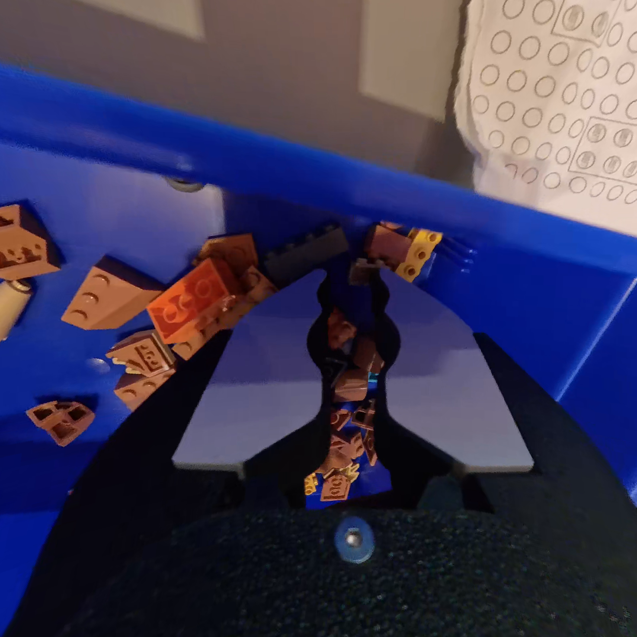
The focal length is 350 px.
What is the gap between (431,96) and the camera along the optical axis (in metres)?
0.12

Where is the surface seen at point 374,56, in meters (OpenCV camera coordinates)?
(0.019, -0.086, 0.109)

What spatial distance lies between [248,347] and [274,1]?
101mm

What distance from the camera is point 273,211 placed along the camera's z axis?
0.13 m

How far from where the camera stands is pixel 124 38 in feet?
0.33

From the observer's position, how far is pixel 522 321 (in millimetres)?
101

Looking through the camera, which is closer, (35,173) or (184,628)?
(184,628)

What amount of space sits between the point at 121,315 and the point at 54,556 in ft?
0.30

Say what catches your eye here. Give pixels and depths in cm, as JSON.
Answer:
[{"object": "blue bin", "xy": [568, 333], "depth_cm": 8.6}]

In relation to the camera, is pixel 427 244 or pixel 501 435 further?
pixel 427 244

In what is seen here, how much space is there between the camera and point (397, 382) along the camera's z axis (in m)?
0.08

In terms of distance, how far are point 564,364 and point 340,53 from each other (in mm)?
116

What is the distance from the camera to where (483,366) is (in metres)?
0.08

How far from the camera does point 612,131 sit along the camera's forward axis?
0.11 meters

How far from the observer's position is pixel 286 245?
0.439 feet

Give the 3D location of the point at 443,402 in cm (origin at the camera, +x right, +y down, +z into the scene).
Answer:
(2.7, 1.8, 7.4)

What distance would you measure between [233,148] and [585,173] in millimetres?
132

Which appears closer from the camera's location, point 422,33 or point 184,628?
point 184,628
